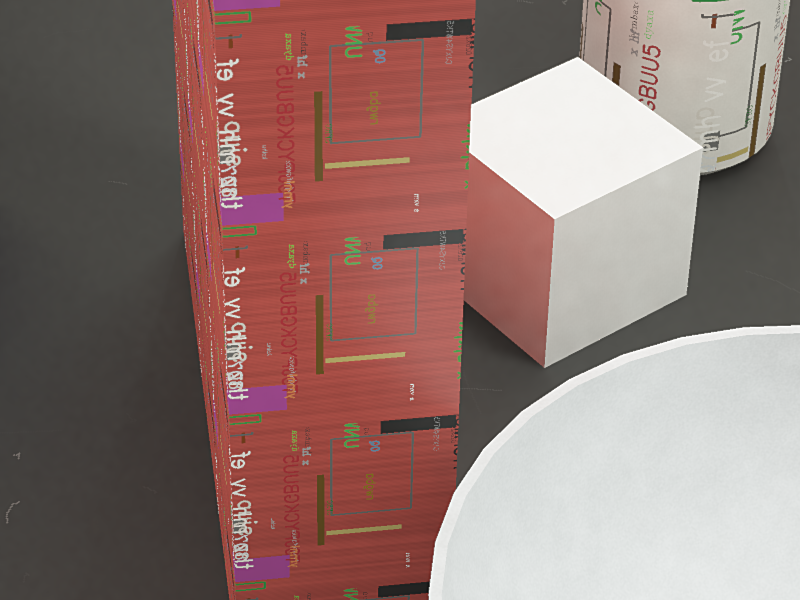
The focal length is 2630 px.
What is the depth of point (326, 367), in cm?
63.1
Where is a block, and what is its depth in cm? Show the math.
Location: (575, 211)
Edges: (577, 350), (589, 66)
Span in the image = √((589 − 577)² + (350 − 66)²) = 284 px
True span ≈ 8.9 cm
Depth = focal length × true span / span in the image = 2630 × 8.9 / 284 = 82.4 cm
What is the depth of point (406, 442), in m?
0.65
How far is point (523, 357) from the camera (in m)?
0.80
